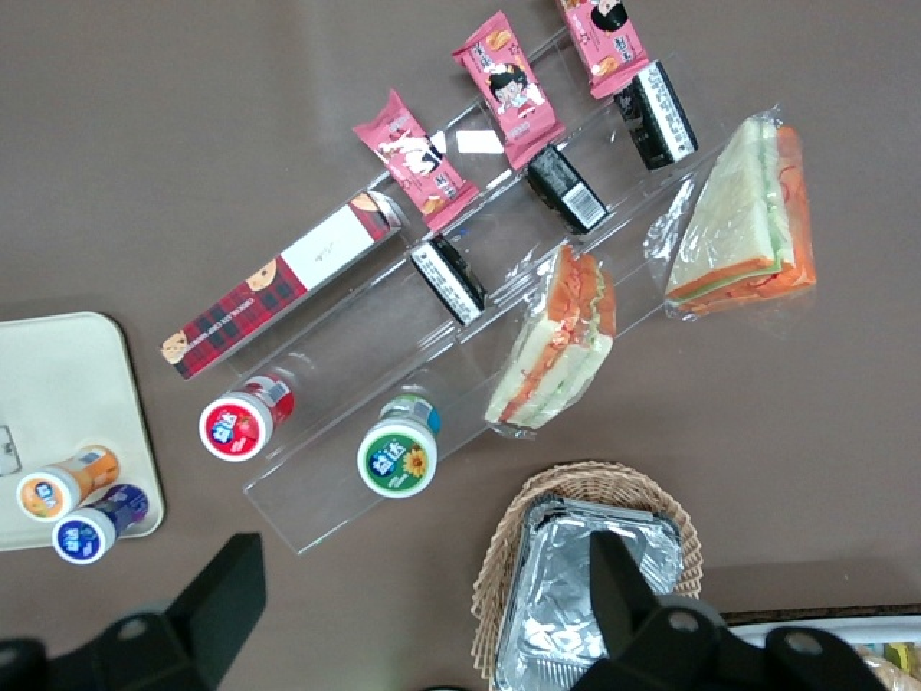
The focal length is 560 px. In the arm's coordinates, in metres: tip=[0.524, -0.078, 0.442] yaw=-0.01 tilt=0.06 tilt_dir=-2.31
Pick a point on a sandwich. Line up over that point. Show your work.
Sandwich: at (564, 341)
Where the gripper would land: (477, 322)
Offset right in the image: about 0.062 m
Offset up in the image: about 0.021 m, after correcting for the viewing angle (in raw pixels, the point is below the landing spot)
Image right, in the arm's axes = (cos(yaw), sin(yaw)) = (cos(-0.01), sin(-0.01)) = (1.000, -0.010)
Image up, in the arm's axes = (-sin(yaw), cos(yaw)) = (0.010, 1.000)
Move = offset right * image right + offset up * image up = 0.062 * (1.000, -0.010) + 0.021 * (0.010, 1.000) = (0.062, 0.020) m
Goal = tip + move = (0.524, -0.078) + (0.062, 0.020) = (0.586, -0.058) m
Distance to move = sqrt(0.062^2 + 0.020^2) = 0.065 m
Lined up before the move (within 0.02 m)? 0.065 >= 0.02, so no
